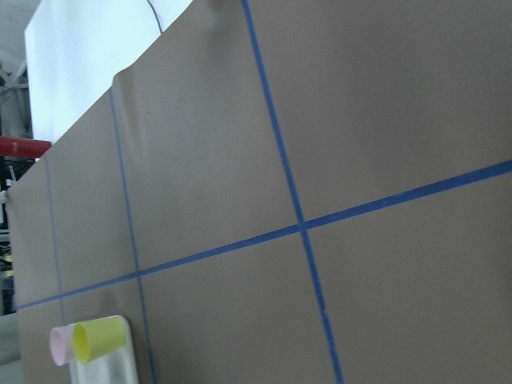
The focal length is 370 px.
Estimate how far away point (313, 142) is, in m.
0.444
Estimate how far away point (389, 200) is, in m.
0.382
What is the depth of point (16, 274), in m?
1.216
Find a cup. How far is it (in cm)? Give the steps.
Position in the image: (97, 338)
Edges: (73, 344), (125, 335)
Span in pixels = √((125 − 73)² + (344 − 335)²) = 53 px
Physical span ≈ 9.9 cm
Depth = focal length × physical span ÷ span in pixels = 370 × 9.9 ÷ 53 = 69.1 cm
